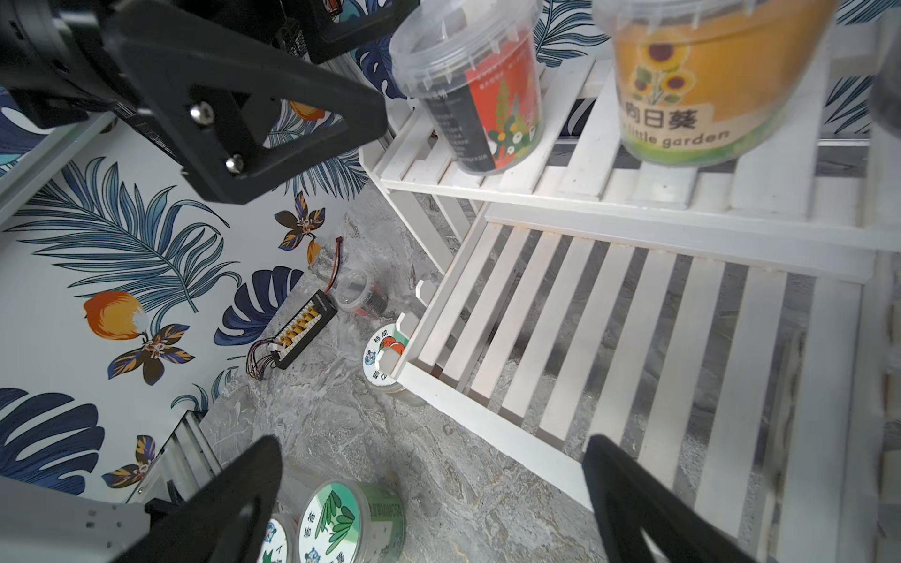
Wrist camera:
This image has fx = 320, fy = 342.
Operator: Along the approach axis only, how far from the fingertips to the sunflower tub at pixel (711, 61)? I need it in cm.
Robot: 4.9 cm more.
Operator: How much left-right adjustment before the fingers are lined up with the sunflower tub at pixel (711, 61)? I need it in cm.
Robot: 8.1 cm to the right.
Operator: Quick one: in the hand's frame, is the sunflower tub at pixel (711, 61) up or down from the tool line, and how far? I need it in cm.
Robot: Move 9.9 cm up.
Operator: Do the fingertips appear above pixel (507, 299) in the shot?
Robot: No.
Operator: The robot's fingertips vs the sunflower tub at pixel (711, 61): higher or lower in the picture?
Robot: In the picture, the robot's fingertips appear lower than the sunflower tub at pixel (711, 61).
